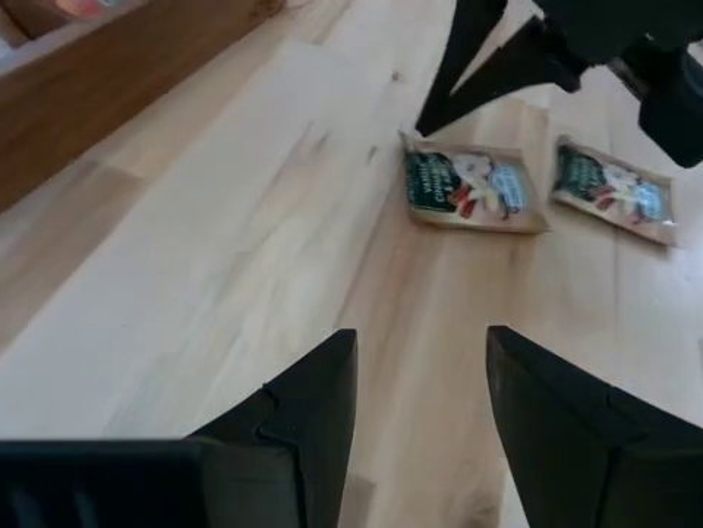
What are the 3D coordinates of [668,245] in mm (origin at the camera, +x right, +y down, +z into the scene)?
(177, -10, 253)

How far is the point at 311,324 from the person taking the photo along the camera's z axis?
18.8cm

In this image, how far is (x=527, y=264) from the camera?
22.6 cm

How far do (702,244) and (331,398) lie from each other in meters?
0.276

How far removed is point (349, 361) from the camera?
9.0 centimetres

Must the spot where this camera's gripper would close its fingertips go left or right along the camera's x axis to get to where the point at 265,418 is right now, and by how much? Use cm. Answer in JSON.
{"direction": "left", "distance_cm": 2.9}

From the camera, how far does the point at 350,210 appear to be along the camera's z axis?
22.8 cm

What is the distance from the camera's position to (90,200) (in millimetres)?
206

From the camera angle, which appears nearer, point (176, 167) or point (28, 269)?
point (28, 269)

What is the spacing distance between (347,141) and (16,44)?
0.487ft

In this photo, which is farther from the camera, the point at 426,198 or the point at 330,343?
the point at 426,198

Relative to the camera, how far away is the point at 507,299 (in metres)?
0.211

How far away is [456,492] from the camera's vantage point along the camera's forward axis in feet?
0.522

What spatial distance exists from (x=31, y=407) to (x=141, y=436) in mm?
35

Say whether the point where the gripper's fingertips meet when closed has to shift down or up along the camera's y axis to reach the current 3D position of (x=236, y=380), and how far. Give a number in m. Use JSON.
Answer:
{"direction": "down", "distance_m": 0.021}

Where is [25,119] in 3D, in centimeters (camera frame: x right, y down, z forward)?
(-12.3, -5.5, 18.7)

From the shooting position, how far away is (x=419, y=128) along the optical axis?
0.242m

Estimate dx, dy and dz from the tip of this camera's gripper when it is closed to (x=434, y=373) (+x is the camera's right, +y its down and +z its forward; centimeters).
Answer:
(1.5, 2.3, 7.6)

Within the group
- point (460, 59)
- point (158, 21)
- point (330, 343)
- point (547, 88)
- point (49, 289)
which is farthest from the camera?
point (547, 88)

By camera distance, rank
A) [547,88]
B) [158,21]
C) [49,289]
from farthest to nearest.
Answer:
[547,88] > [158,21] > [49,289]

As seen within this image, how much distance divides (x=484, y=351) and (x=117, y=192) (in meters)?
0.170

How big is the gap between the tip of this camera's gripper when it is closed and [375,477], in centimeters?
7.2

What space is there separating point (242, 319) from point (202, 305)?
16mm

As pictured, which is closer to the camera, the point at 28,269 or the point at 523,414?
the point at 523,414

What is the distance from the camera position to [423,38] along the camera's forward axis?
337 mm

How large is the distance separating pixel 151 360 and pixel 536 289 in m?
0.165

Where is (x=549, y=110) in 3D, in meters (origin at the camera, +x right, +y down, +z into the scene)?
(0.134, -0.103, 0.311)
